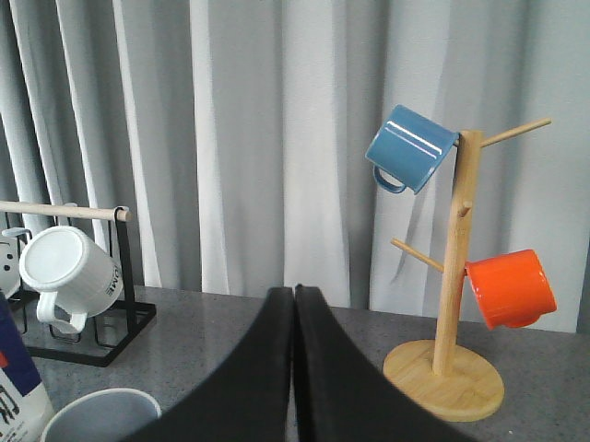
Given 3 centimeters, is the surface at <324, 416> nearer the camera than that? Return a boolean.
false
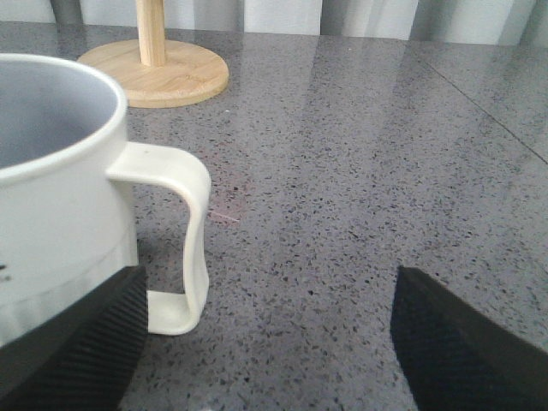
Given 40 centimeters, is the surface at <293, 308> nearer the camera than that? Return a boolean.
true
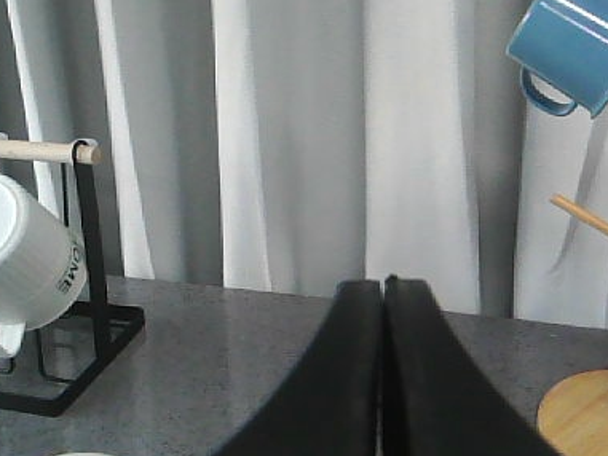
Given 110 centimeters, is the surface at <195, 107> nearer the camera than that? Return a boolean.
true
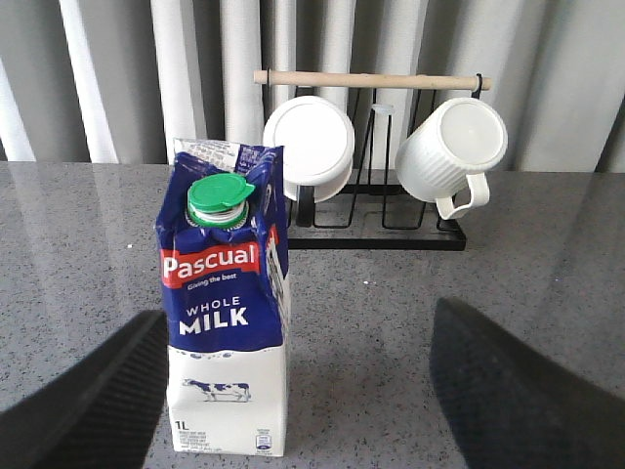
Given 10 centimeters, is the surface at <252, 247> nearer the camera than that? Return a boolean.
false
